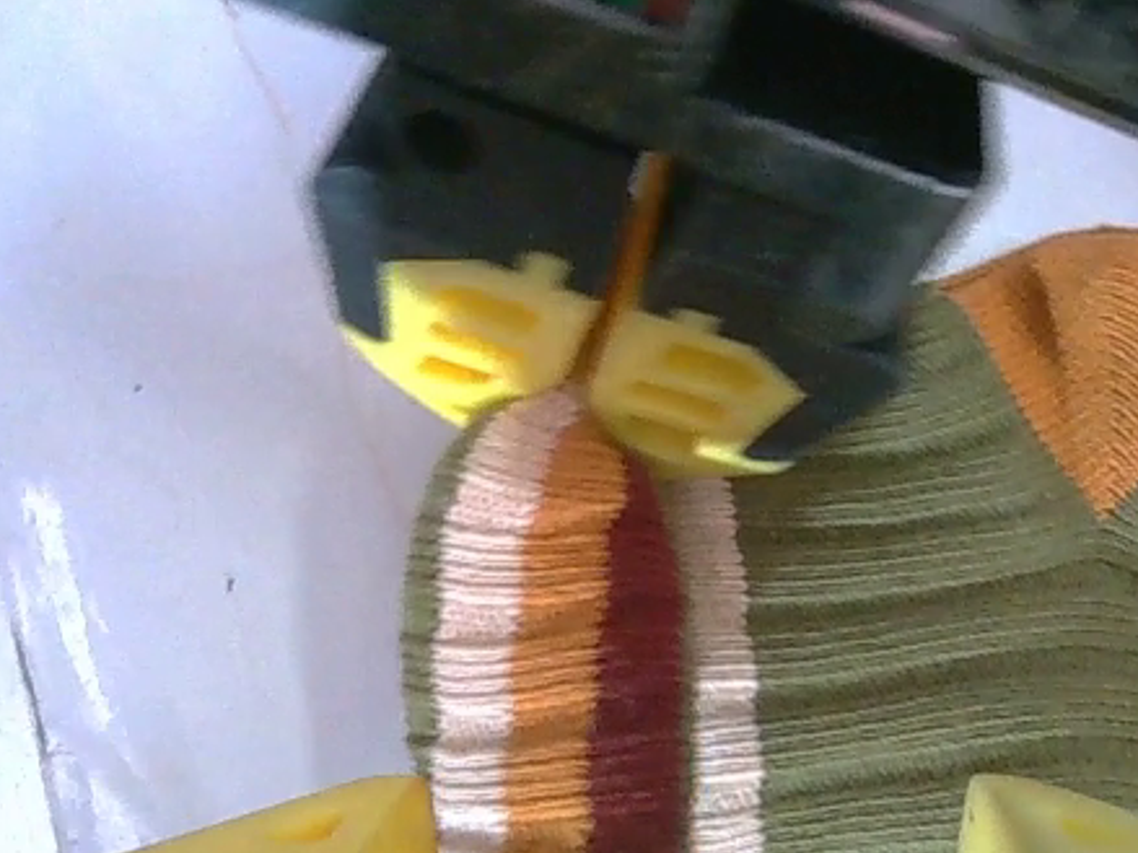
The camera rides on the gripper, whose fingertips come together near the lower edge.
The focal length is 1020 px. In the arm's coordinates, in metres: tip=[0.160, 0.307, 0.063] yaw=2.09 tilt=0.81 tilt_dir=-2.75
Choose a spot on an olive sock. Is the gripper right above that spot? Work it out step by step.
Olive sock: pixel (1030, 623)
Spot straight below the gripper: (681, 829)
Error right in the picture ≈ 0.054 m
Error up in the picture ≈ 0.028 m
Picture right, in the arm's axes = (cos(yaw), sin(yaw)) = (cos(2.09), sin(2.09)) = (-0.496, 0.868)
Picture up, in the arm's axes = (-sin(yaw), cos(yaw)) = (-0.868, -0.496)
Move = error right × picture right + error up × picture up = 0.054 × (-0.496, 0.868) + 0.028 × (-0.868, -0.496) = (-0.051, 0.033) m
New position = tip + move = (0.160, 0.307) + (-0.051, 0.033) = (0.109, 0.340) m
Distance to move = √((-0.051)² + 0.033²) = 0.061 m
Lined up (within 0.02 m)? 0.061 ≥ 0.02, so no
